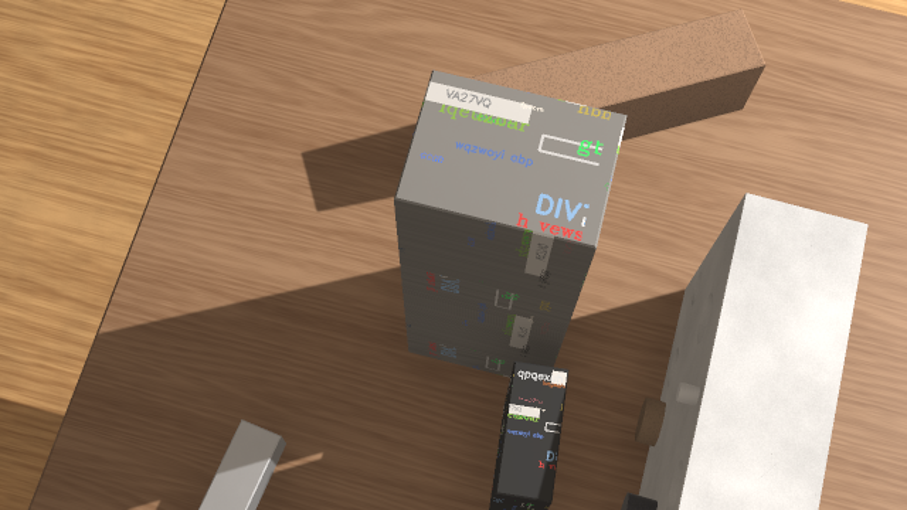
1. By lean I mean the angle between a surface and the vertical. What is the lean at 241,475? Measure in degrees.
90 deg
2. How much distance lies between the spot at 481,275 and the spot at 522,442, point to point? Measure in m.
0.095 meters
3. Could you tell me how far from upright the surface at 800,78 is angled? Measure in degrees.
90 deg
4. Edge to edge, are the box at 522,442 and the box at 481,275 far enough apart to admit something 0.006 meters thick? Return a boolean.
true
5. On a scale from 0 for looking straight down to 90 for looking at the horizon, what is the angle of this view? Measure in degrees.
20 deg
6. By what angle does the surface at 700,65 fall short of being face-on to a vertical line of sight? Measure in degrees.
0 deg
